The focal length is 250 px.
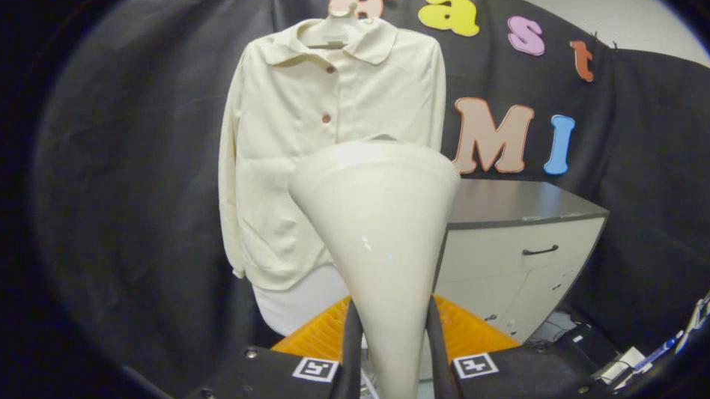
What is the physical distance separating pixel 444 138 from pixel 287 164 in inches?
22.18

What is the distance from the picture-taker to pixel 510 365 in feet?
0.167

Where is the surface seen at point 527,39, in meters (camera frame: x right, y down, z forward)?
(0.643, -0.750, 0.581)

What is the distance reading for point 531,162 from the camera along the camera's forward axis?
790 mm

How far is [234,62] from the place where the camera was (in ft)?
1.750

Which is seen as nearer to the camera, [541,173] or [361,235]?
[361,235]

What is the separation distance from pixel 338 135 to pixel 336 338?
371 millimetres

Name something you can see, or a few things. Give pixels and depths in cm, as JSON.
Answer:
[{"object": "garment steamer", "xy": [381, 232], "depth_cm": 13.2}, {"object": "cream jacket", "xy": [287, 142], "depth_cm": 41.7}]

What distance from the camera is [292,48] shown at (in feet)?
1.146

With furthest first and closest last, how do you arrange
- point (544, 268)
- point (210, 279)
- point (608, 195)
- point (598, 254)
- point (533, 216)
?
point (598, 254)
point (608, 195)
point (210, 279)
point (544, 268)
point (533, 216)

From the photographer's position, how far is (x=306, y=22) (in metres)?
0.354

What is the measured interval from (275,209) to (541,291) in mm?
714

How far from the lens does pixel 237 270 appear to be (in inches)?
20.03

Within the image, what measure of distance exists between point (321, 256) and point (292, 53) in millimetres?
431

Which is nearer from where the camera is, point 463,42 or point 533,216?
point 533,216

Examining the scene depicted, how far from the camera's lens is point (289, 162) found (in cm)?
42.5

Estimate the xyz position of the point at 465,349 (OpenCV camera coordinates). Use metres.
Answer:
(0.041, 0.071, 0.073)

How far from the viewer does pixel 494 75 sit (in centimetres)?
66.5
